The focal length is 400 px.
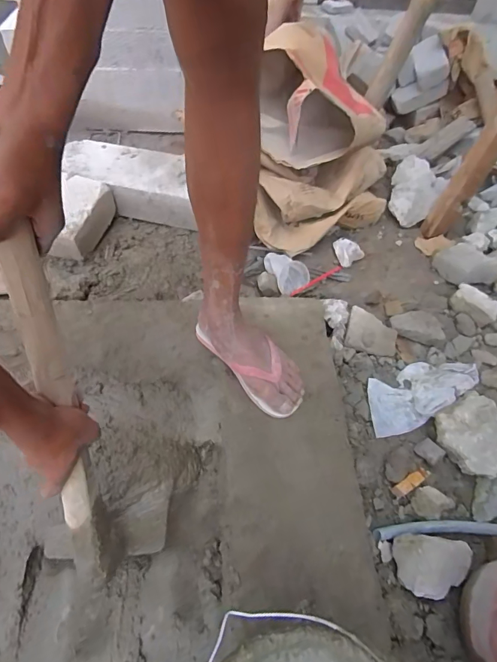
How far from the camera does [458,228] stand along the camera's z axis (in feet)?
3.517

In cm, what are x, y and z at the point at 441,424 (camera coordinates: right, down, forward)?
(33.6, 16.2, 69.1)

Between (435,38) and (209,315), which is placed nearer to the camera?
(209,315)

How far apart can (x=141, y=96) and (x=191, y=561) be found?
49.86 inches

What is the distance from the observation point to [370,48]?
1.430 meters

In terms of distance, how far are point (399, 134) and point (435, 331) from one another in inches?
35.09

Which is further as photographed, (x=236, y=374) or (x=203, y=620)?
(x=236, y=374)

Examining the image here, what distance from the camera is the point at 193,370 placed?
0.699 m

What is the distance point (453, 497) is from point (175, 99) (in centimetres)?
127.5

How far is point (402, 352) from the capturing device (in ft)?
2.626

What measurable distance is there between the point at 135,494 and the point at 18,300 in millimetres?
370

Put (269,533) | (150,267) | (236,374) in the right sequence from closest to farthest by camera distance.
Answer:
(269,533) → (236,374) → (150,267)

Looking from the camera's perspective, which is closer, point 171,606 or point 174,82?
point 171,606

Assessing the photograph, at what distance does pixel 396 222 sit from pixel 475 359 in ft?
1.419

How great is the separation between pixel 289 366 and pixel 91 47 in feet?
1.696

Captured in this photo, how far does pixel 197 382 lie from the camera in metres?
0.683

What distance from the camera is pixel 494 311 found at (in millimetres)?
840

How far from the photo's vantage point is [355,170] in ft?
3.345

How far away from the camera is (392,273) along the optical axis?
0.972 m

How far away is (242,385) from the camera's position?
679mm

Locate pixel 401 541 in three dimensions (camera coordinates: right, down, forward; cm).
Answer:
(22.0, 30.3, 57.2)

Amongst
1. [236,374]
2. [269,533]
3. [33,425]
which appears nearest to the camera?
[33,425]

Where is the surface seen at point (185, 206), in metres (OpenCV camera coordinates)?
(-0.161, -0.319, 1.019)
